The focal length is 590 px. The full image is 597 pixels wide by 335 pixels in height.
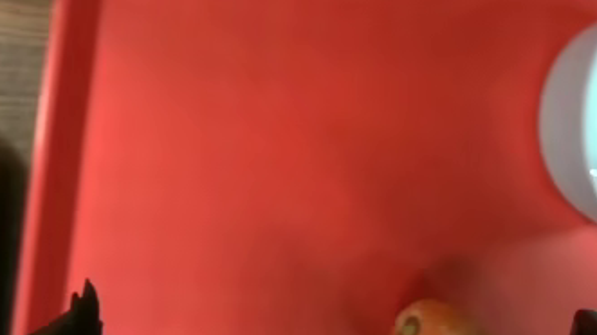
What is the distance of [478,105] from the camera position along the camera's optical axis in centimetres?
26.0

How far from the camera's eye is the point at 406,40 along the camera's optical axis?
0.250 meters

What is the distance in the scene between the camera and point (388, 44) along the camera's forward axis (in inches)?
9.77

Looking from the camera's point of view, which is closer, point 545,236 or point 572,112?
point 572,112

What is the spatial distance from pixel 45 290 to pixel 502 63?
21.0cm

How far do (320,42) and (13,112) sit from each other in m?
0.119

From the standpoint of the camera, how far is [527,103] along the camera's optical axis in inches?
10.47

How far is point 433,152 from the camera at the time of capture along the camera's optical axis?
25.7 centimetres

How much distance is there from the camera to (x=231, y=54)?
234 mm

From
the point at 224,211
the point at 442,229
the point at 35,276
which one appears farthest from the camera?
the point at 442,229

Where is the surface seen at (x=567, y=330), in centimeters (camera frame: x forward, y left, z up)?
(27.9, -13.0, -7.9)

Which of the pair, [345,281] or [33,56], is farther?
[345,281]

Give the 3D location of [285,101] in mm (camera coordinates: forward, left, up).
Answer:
(240, 5, 27)

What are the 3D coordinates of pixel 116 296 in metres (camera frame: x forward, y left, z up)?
(0.231, 0.069, -0.049)

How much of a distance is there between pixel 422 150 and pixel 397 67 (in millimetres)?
38

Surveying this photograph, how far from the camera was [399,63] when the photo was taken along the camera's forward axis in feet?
0.821

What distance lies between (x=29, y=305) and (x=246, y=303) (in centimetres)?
7.9

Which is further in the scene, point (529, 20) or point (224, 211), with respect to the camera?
point (529, 20)

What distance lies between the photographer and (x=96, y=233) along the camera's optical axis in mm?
227

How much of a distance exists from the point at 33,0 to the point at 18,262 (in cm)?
9.6

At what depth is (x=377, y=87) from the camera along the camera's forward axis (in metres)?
0.248

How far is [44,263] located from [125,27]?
90 millimetres

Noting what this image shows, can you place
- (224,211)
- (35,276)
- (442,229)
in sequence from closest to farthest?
(35,276), (224,211), (442,229)
